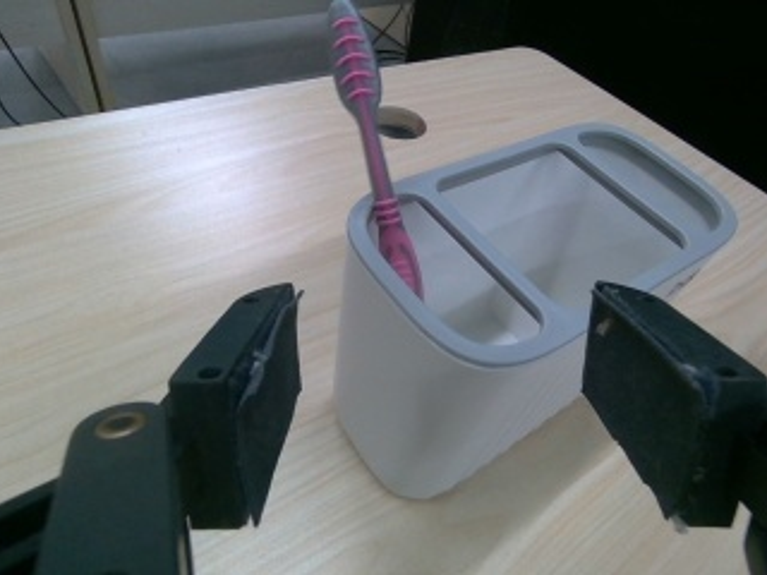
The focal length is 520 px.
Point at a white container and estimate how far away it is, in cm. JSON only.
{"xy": [571, 209], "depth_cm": 24.5}
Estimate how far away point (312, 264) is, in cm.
30.0
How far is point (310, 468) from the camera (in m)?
0.22
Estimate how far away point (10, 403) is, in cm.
21.7
